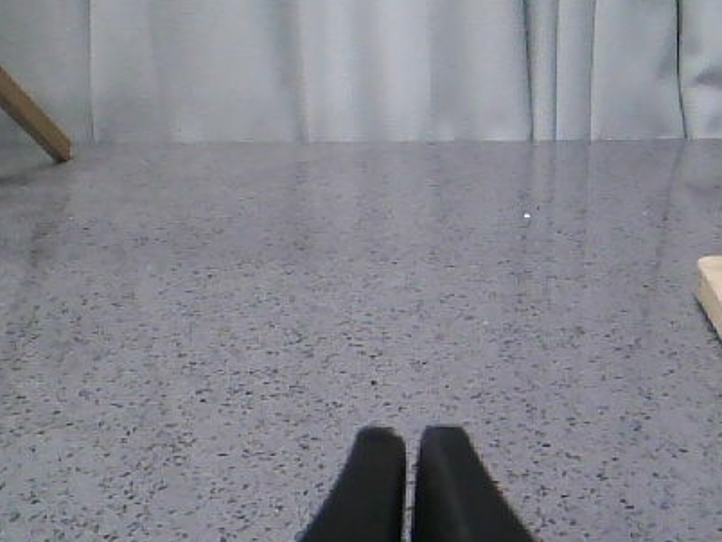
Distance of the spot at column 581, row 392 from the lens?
0.333m
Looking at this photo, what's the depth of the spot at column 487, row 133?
0.723m
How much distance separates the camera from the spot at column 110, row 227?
0.549m
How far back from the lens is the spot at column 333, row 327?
0.400m
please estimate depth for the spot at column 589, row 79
0.693m
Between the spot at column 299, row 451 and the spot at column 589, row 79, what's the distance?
0.486m
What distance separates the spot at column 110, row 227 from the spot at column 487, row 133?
0.322m
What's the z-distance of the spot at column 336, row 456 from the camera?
0.302m
